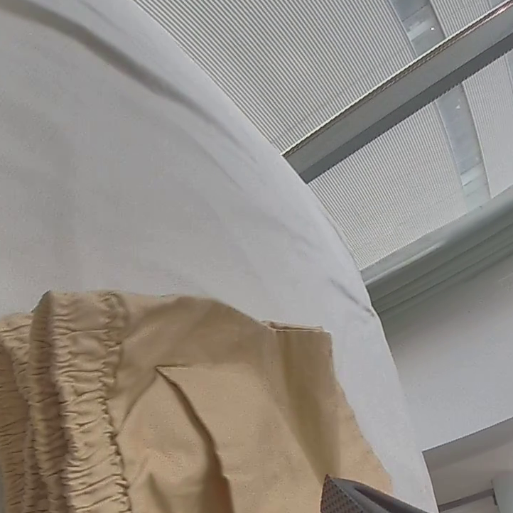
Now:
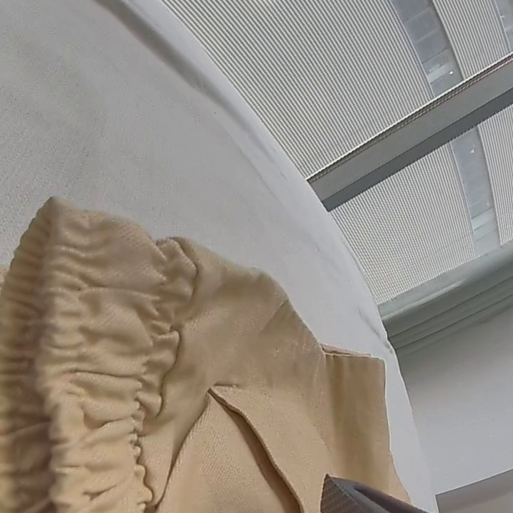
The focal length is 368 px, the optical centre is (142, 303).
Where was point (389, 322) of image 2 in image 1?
[377, 284]
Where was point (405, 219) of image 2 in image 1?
[383, 185]
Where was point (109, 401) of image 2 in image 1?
[86, 383]
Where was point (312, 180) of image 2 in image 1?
[295, 149]
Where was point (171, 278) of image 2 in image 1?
[112, 319]
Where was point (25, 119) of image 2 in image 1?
[17, 182]
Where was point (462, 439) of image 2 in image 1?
[453, 394]
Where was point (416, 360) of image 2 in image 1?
[407, 318]
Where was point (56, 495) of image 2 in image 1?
[64, 426]
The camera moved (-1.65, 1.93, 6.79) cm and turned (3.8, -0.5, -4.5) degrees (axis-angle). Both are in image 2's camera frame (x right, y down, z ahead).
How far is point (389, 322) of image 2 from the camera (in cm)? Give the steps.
In image 1: (377, 284)
Lens distortion: too large to triangulate
Depth by eye ≈ 156.6 cm
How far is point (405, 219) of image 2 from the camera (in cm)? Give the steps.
In image 1: (383, 185)
Lens distortion: too large to triangulate
Depth by eye ≈ 129.0 cm
